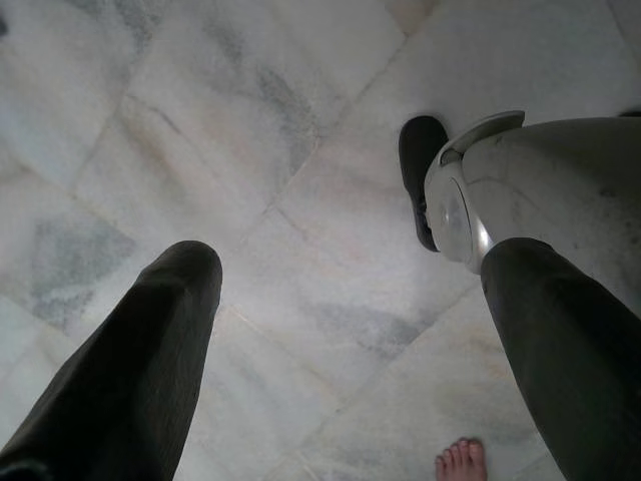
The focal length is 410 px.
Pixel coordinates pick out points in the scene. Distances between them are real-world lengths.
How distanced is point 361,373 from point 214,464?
34.5 cm

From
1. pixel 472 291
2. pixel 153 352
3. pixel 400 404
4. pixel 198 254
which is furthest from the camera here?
pixel 400 404

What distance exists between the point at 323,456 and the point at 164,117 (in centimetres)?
62.6

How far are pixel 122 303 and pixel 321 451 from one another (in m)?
0.75

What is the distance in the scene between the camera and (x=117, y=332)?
6.3 cm

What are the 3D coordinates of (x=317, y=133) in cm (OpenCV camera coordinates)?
(-0.8, -14.9, 57.4)

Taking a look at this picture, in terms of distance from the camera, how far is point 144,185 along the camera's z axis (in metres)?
0.62

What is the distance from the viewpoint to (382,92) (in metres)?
0.55

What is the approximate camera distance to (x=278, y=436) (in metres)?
0.73

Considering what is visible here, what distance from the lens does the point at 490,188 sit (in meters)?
0.20

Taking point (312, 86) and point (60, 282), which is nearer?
point (312, 86)

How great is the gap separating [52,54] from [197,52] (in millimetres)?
218

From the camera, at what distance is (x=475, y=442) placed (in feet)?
2.24

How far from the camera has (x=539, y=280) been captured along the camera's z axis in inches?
3.14

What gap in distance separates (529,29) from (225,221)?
48.8 cm

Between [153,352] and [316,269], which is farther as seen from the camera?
[316,269]

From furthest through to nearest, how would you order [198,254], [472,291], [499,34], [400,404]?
[400,404]
[472,291]
[499,34]
[198,254]

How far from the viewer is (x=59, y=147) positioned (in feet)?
2.05

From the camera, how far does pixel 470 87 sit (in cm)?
53.5

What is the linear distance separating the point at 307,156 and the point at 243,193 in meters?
0.11

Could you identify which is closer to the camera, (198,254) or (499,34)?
(198,254)

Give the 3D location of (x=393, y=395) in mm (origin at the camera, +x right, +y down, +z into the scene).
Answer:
(116, 259, 678)

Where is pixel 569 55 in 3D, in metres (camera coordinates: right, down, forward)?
(0.313, -0.235, 0.515)
